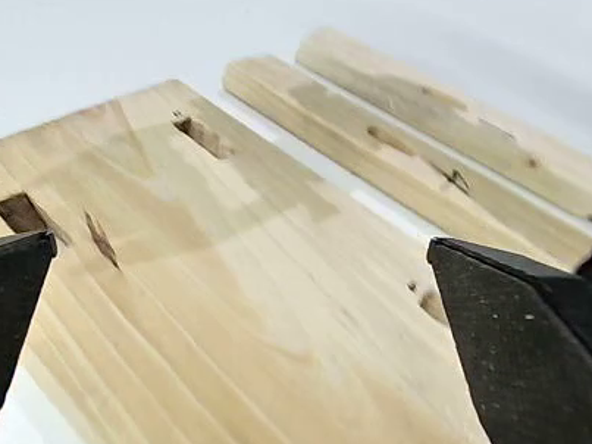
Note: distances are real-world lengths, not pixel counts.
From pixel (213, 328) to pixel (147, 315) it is 0.9in.
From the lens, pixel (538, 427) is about 2.6in away.
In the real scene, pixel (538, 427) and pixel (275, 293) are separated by 4.2in, point to point.
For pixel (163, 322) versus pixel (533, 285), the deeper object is pixel (163, 322).
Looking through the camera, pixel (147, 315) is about 5.8in away.
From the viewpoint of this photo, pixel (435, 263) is 3.9in away.
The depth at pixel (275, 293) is 6.5in.
